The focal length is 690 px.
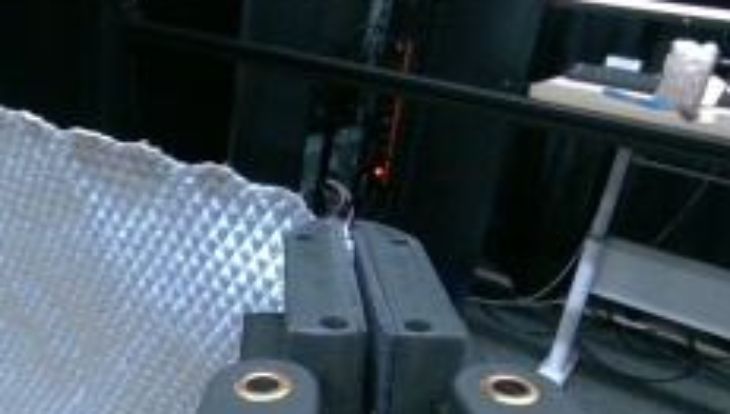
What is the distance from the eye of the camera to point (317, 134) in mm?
1915

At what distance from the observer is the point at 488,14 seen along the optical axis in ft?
5.671

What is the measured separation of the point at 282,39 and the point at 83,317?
154.0 cm

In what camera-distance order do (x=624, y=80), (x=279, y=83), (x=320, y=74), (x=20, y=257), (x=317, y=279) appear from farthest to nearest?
(x=279, y=83)
(x=624, y=80)
(x=320, y=74)
(x=20, y=257)
(x=317, y=279)

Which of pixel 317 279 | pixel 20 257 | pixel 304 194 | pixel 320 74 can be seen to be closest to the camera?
pixel 317 279

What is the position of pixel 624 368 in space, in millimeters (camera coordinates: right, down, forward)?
(667, 421, 1837)

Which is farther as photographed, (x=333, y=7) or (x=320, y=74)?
(x=333, y=7)

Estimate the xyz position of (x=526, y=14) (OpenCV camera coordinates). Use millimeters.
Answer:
(337, -407, 1538)

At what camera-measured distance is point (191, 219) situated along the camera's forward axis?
0.415 ft

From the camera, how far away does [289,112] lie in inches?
63.94

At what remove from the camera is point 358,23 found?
2117 mm

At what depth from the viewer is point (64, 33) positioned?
1493 mm

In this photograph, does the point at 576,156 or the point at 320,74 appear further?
the point at 576,156

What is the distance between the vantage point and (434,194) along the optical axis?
6.360 feet

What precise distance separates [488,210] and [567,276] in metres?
0.527

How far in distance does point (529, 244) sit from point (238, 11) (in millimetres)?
1091

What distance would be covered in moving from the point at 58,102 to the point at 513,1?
3.443 feet

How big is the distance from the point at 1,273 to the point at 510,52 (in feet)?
4.969

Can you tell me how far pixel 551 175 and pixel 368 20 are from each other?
711 mm

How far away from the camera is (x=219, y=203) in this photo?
12.1 centimetres

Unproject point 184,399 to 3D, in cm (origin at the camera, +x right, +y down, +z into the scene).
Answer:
(-3.7, 4.0, 13.5)

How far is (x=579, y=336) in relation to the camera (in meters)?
1.972

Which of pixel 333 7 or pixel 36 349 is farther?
pixel 333 7
